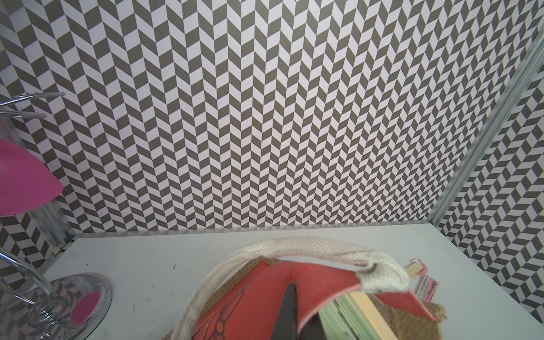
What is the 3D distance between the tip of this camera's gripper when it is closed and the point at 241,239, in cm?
48.2

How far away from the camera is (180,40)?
0.345 m

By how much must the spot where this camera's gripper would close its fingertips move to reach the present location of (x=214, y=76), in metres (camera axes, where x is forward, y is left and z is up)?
(0.287, 0.147, 0.250)

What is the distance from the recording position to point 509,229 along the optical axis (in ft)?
1.845

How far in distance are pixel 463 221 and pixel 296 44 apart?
0.792 meters

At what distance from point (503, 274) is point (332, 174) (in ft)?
1.958

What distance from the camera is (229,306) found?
0.075 meters

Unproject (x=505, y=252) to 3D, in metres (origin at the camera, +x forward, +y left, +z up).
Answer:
(0.570, -0.663, -0.199)

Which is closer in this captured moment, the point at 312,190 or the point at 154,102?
the point at 154,102

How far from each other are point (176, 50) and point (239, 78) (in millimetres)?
118

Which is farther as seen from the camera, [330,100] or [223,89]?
[330,100]

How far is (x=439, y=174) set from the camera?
660mm

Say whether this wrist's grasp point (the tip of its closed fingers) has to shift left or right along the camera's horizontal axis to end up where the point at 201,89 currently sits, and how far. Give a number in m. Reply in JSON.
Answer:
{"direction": "left", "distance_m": 0.176}

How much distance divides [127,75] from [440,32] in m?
0.667

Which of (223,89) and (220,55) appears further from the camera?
(223,89)

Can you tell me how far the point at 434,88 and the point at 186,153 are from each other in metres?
0.649

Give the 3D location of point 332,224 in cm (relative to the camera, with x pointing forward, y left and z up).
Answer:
(66.5, -15.8, -14.0)

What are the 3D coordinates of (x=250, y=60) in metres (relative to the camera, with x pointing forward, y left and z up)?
(0.382, 0.073, 0.230)

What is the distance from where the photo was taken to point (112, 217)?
47.9 cm

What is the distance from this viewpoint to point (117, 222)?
19.28 inches

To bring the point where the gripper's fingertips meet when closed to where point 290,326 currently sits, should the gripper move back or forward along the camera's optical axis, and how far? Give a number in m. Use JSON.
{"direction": "back", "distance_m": 0.034}

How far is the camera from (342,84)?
0.444m

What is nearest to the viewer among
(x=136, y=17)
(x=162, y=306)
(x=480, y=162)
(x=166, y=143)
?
(x=136, y=17)

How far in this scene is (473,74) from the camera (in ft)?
1.647

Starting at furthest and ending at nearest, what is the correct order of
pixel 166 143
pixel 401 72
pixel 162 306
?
pixel 401 72, pixel 166 143, pixel 162 306

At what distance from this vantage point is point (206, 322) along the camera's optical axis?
6.3cm

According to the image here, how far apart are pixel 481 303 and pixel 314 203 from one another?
49.1 cm
